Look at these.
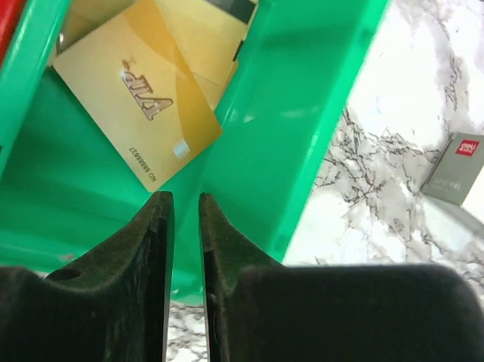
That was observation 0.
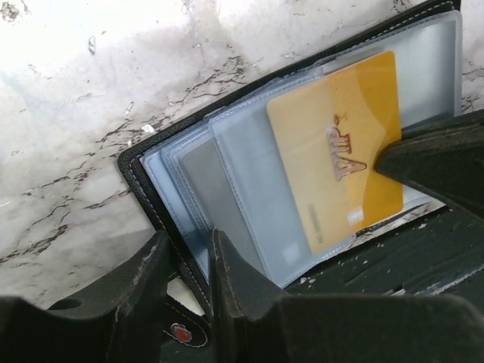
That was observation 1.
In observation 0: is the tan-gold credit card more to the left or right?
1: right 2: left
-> 2: left
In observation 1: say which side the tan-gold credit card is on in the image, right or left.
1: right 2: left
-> 1: right
